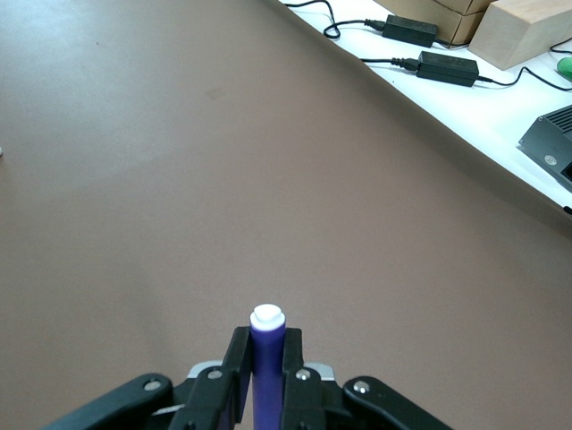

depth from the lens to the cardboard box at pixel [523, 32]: 62 cm
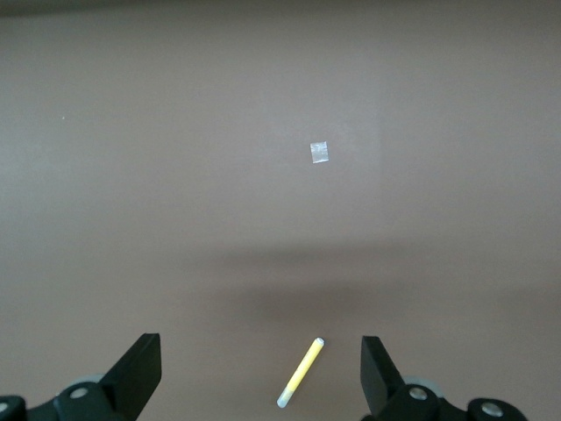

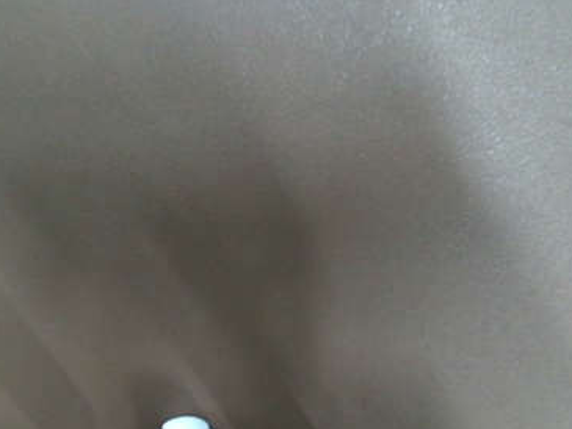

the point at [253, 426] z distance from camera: 15 cm
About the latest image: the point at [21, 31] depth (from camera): 13 cm
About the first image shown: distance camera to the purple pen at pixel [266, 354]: 15 cm
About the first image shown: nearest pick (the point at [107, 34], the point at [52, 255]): the point at [52, 255]
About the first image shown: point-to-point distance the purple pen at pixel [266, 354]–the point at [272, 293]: 21 cm
